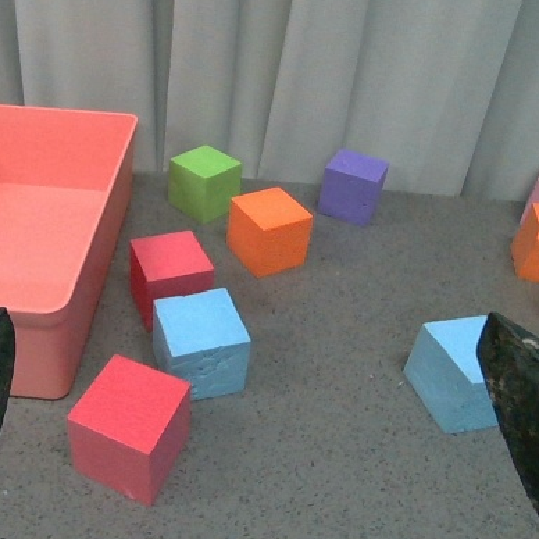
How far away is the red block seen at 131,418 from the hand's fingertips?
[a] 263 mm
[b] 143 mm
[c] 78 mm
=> [a] 263 mm
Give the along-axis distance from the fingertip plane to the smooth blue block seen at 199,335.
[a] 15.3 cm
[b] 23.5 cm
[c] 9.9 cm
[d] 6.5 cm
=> [b] 23.5 cm
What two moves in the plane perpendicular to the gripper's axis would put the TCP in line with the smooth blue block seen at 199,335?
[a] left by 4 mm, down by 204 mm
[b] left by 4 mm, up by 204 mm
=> [a] left by 4 mm, down by 204 mm
